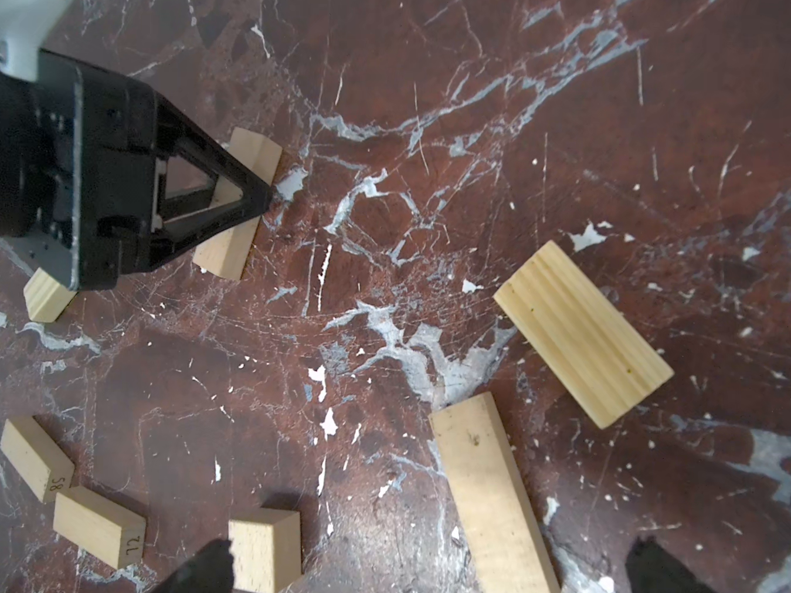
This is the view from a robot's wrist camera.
Ignoring left-right and up-down, how far ahead of the fingers along the approach axis is the ridged block at (582, 331)? -> Still 64mm.
Is the target, the ridged block at (582, 331), left or right of where the fingers are? -> Right, no doubt.
On the wrist camera, does the arm need to shift up or down to be pointed dead at the ridged block at (582, 331)? -> Up, toward the ridged block at (582, 331).
